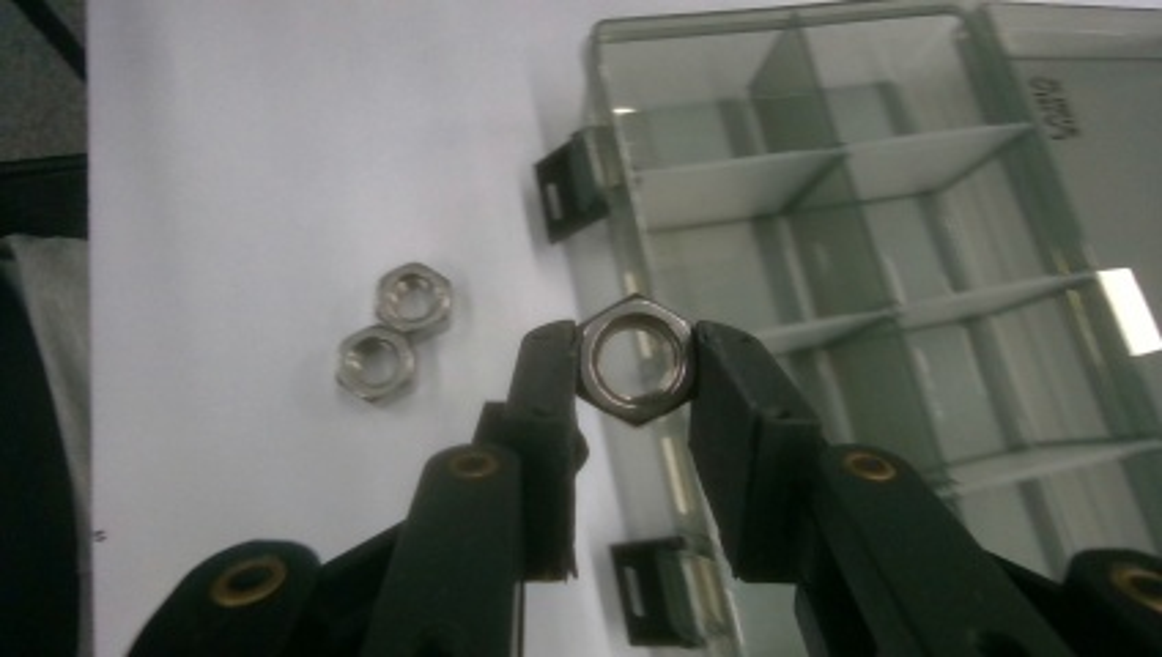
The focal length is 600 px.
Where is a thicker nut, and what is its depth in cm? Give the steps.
Pixel: (412, 280)
Endpoints: (376, 301), (450, 301)
Apparent size = 450 - 376 = 74 px
Actual size ≈ 2.1 cm
Depth = focal length * actual size / apparent size = 600 * 2.1 / 74 = 17.0 cm
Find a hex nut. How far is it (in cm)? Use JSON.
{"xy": [656, 318], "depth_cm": 9.4}
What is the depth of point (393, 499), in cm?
17.2
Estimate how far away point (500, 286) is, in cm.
19.1
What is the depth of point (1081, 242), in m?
0.170
